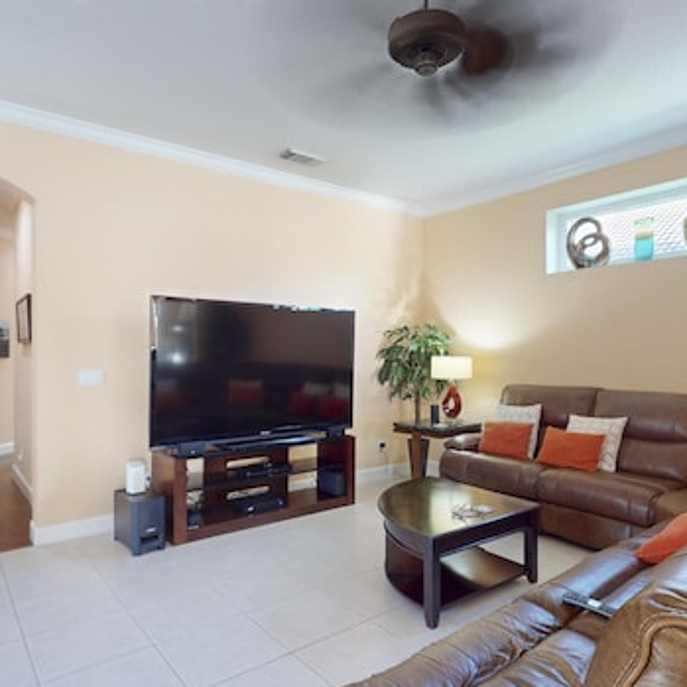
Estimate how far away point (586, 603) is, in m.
1.66
